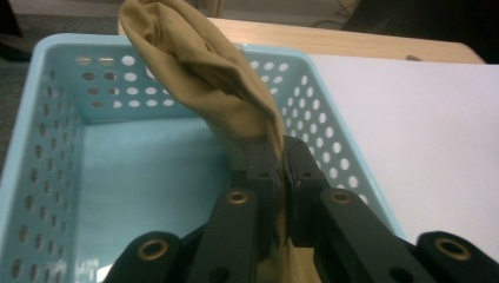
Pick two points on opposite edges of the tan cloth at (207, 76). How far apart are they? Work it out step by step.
Real size ≈ 3.3 cm
Edges: (178, 101), (238, 50)
Size in the image = √((238 − 178)² + (101 − 50)²) = 79 px
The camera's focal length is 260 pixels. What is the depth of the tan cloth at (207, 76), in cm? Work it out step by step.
Distance = focal length × real size ÷ size in the image = 260 × 3.3 ÷ 79 = 10.9 cm
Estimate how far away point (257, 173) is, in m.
0.081
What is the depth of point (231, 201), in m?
0.070
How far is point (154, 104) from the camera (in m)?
0.239
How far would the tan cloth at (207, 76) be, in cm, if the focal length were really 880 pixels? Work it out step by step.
Distance = focal length × real size ÷ size in the image = 880 × 3.3 ÷ 79 = 36.8 cm
